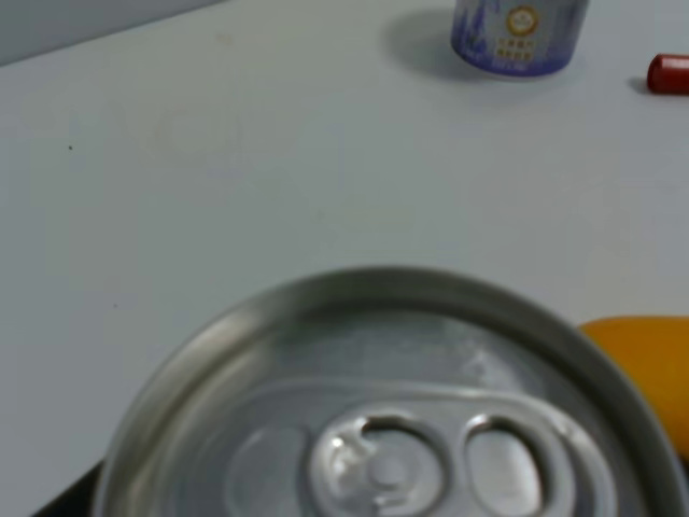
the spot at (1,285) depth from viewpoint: 25.7 cm
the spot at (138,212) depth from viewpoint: 29.7 cm
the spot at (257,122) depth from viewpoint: 35.8 cm
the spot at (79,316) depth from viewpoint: 25.1 cm
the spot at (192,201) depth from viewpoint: 30.6 cm
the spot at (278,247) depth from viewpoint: 28.8 cm
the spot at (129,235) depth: 28.6 cm
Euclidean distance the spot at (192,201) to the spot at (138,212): 2.4 cm
